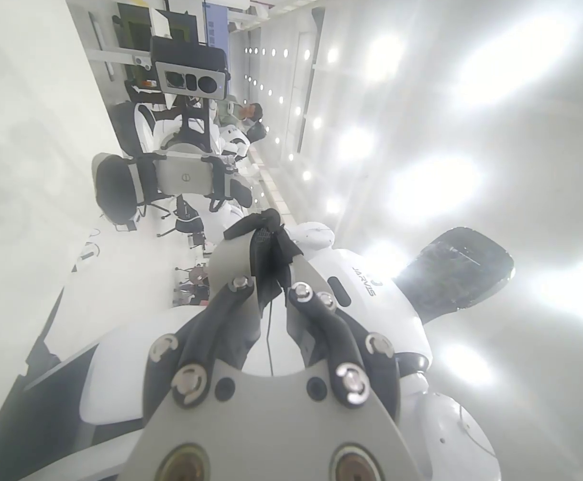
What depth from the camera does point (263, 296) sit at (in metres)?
0.113

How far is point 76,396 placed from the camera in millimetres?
361

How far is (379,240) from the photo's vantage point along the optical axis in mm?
4572

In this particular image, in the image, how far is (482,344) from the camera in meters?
3.447

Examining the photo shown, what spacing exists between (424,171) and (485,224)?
1167 millimetres

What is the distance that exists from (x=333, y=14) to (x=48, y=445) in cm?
694.3

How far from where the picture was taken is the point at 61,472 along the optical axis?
31.5 centimetres

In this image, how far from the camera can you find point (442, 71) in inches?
130.74

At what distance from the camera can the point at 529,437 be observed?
10.343ft

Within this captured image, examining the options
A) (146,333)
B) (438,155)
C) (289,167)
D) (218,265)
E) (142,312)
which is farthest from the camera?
(289,167)

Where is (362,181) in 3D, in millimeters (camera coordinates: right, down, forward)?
(1490, -1263, 4679)

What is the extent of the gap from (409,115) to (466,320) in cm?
345.9

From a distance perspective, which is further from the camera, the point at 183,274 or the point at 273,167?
the point at 273,167

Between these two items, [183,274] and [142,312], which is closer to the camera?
[142,312]

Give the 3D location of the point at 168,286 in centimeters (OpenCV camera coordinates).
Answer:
(-204.1, 74.7, 337.0)

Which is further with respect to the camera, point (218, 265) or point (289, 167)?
point (289, 167)

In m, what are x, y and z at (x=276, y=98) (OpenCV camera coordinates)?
(-0.496, -4.297, 6.341)

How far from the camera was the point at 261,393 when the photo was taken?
0.056 meters

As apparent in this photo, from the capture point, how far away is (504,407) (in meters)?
3.335

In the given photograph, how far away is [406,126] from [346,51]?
2.280 m

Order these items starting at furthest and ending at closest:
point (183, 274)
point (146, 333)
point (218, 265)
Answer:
1. point (183, 274)
2. point (146, 333)
3. point (218, 265)

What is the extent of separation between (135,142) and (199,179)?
7.622 ft

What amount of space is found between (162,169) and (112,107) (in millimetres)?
2630
